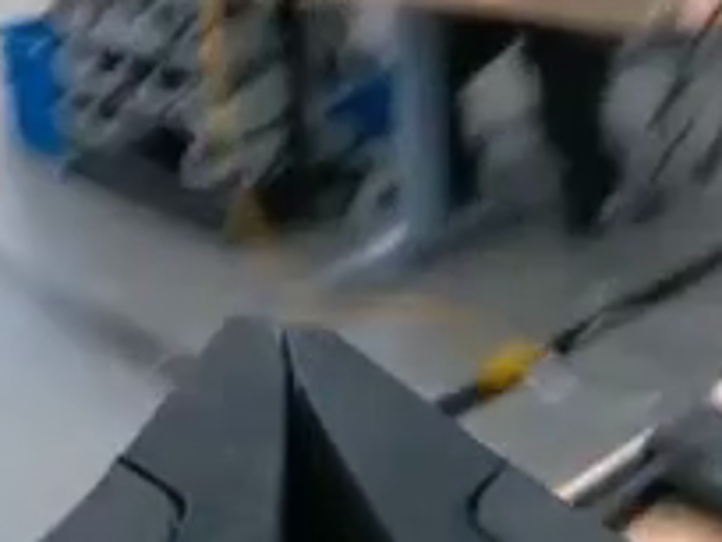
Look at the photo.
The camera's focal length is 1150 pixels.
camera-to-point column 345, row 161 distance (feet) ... 10
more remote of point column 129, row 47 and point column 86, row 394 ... point column 129, row 47
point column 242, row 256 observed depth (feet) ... 10
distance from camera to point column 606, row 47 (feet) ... 9
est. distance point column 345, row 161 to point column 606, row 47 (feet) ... 3
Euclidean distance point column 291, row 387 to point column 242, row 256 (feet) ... 9
